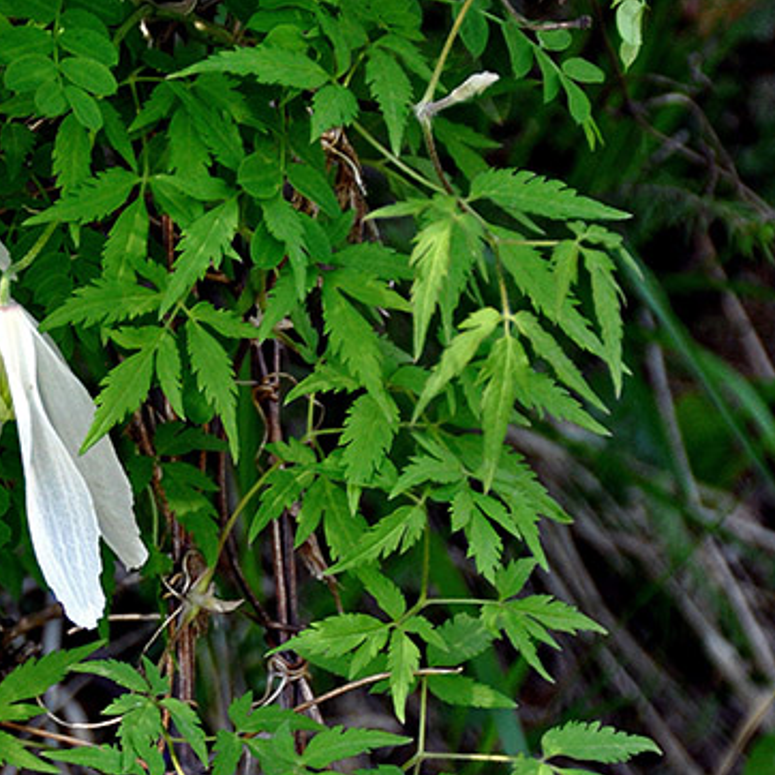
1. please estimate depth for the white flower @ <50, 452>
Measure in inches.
The white flower @ <50, 452> sits about 13.9 in away.
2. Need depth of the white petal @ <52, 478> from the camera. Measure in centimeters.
35.4 cm.
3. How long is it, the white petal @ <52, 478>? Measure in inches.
Around 1.9 in long.
